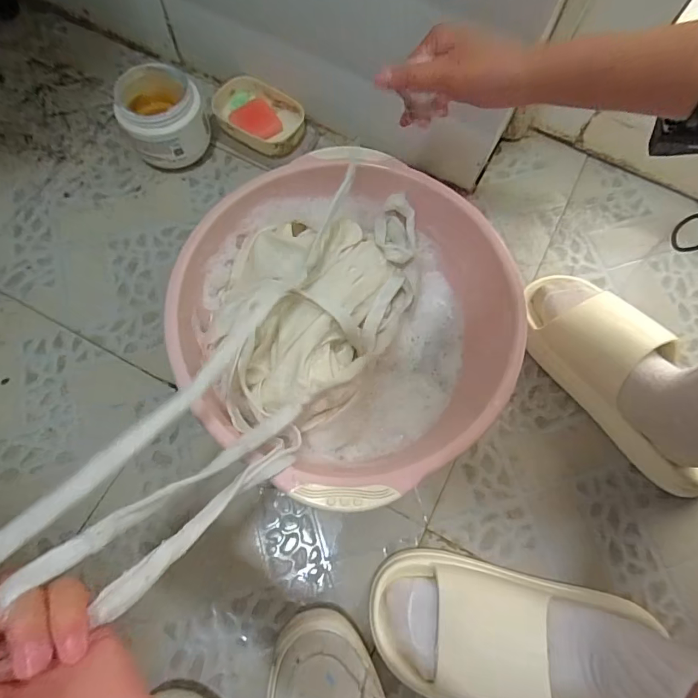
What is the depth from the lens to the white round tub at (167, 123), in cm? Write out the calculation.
Edge pixels: (163, 63), (163, 170)
Actual size across the view: about 13.4 cm
Size in the image = 170 - 63 = 107 px
Focal length: about 440 px
Distance from the camera = focal length * actual size / size in the image = 440 * 13.4 / 107 = 55.1 cm
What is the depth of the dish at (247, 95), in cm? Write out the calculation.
Edge pixels: (215, 92), (301, 141)
Actual size across the view: about 13.5 cm
Size in the image = sqrt((301 - 215)^2 + (141 - 92)^2) = 99 px
Distance from the camera = focal length * actual size / size in the image = 440 * 13.5 / 99 = 60.0 cm
